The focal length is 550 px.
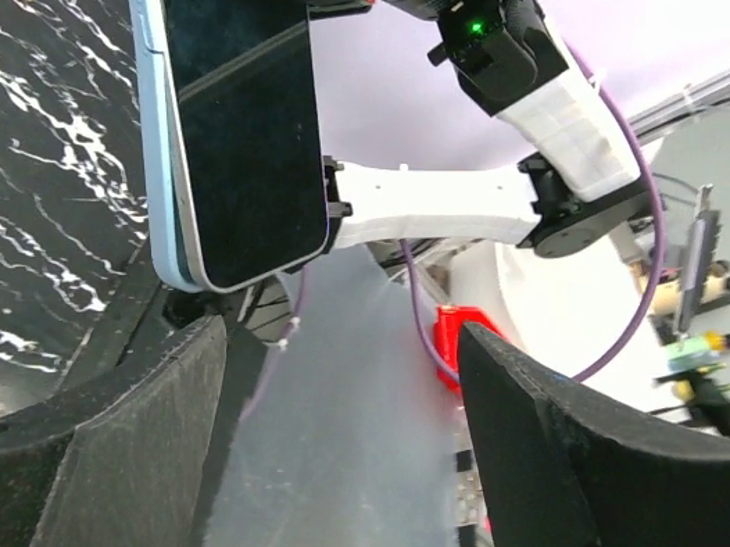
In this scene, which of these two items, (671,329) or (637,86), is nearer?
(637,86)

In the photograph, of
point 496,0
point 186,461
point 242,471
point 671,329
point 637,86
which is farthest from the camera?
point 671,329

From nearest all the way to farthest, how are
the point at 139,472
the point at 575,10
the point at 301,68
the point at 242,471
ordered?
the point at 139,472 → the point at 301,68 → the point at 242,471 → the point at 575,10

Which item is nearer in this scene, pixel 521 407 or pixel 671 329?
pixel 521 407

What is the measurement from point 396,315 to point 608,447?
0.746m

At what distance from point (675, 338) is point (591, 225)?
2291 mm

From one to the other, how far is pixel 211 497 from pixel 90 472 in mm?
390

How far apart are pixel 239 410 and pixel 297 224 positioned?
12.30 inches

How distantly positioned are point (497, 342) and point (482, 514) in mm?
727

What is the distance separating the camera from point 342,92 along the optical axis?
707 mm

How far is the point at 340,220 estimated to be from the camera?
1.494 feet

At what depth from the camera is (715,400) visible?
2123mm

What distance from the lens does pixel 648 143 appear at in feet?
2.290

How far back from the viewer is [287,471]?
19.72 inches

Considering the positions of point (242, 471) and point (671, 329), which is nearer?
point (242, 471)

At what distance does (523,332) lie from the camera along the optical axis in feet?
3.836

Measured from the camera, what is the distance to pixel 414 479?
0.674m

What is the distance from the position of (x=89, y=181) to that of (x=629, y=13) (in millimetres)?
598

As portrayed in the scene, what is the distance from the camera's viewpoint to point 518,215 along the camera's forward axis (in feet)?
1.641

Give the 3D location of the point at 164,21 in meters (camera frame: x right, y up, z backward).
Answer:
(-0.060, 0.075, -0.157)

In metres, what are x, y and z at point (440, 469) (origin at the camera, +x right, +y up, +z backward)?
(0.102, -0.264, -0.738)

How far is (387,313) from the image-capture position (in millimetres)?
795

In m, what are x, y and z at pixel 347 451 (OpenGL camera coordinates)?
(-0.019, -0.191, -0.586)
